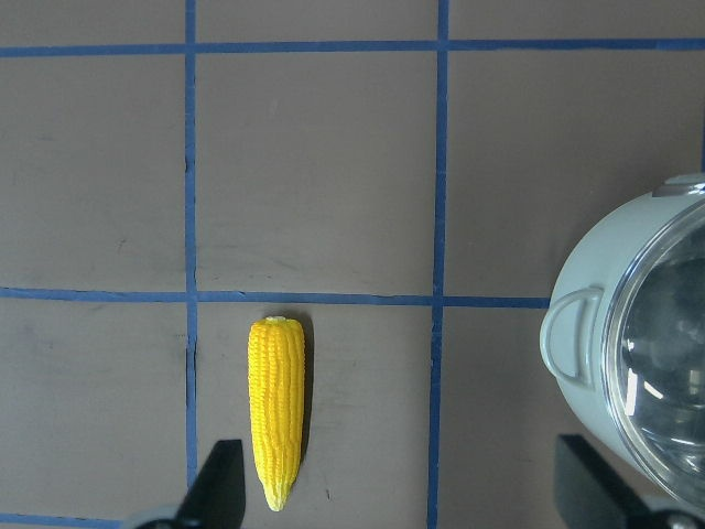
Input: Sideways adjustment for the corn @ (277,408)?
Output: Left: 3.3 in.
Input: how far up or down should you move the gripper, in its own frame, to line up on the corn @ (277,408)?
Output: Down: 4.0 in.
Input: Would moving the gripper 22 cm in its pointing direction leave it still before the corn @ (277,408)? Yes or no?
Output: Yes.
